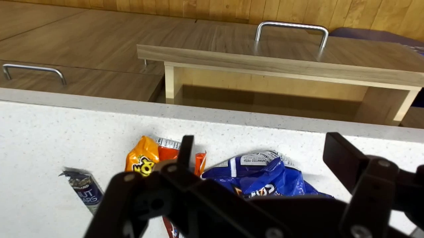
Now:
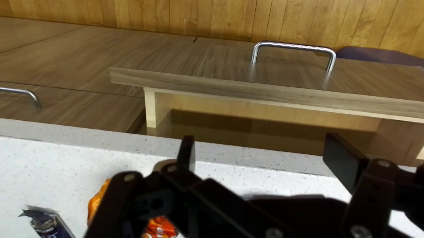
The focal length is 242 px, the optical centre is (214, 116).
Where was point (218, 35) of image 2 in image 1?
[217, 17]
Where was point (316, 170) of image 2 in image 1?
[310, 128]
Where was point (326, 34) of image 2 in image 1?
[321, 15]
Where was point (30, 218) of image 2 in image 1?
[68, 178]
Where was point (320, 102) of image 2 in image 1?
[314, 72]
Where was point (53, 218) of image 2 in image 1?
[88, 177]
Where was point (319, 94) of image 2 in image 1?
[314, 65]
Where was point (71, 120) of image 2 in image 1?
[96, 94]
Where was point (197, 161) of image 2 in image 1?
[213, 122]
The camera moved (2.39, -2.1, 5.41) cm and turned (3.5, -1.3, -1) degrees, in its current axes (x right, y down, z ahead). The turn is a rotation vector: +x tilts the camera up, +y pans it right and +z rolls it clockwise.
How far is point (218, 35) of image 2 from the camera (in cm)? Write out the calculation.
Match in image 1: (217, 17)
Lens distortion: small
Corrected for the turn = (217, 17) rotated by (-3.5, 1.3, 1) degrees = (224, 34)
Shift in x = 224 - 218 = 6 px, too small to triangulate
Estimated depth ≈ 102.7 cm
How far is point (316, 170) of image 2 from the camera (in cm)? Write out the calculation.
Match in image 1: (310, 128)
Lens distortion: small
Corrected for the turn = (310, 128) rotated by (-3.5, 1.3, 1) degrees = (317, 145)
Shift in y = 145 - 170 = -25 px
Pixels from centre = 145 - 116 = 29 px
Depth = (focal length * move down - pixels from centre * move ahead) / shift = (242 * (-2.1) - 29 * 5.41) / (-25) = (-508.2 - 156.89) / (-25) = -665.09 / (-25) = 26.6 cm
